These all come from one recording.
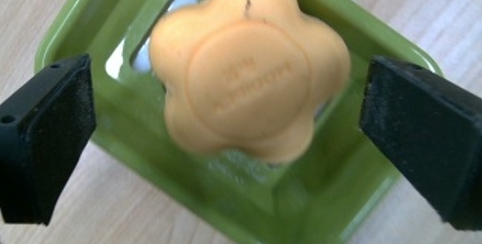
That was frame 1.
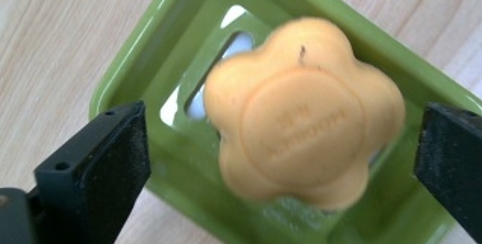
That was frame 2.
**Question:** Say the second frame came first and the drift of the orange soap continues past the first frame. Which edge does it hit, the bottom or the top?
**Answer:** the top

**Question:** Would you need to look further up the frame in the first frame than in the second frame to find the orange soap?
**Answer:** yes

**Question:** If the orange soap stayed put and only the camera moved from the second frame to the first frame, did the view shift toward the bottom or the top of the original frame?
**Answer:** the bottom

